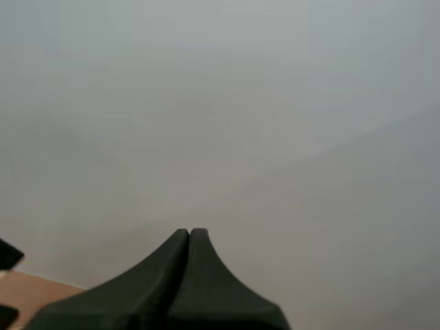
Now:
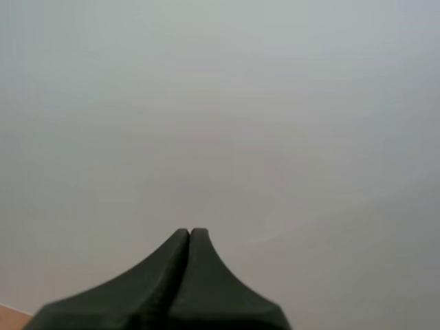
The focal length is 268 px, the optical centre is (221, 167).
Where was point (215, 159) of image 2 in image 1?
[171, 93]
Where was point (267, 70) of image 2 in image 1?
out of view
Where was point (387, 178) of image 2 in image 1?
[349, 115]
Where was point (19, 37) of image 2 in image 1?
out of view
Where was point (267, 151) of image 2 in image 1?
[228, 84]
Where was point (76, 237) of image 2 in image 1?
[23, 182]
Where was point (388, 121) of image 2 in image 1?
[356, 52]
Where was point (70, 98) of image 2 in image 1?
out of view
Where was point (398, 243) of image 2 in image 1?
[353, 180]
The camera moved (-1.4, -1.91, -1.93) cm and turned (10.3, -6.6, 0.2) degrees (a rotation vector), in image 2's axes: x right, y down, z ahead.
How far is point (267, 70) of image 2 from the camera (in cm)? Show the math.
In image 1: out of view, so can't triangulate
Estimated depth ≈ 30.5 cm
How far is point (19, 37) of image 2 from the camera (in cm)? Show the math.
In image 1: out of view, so can't triangulate
Estimated depth ≈ 37.4 cm
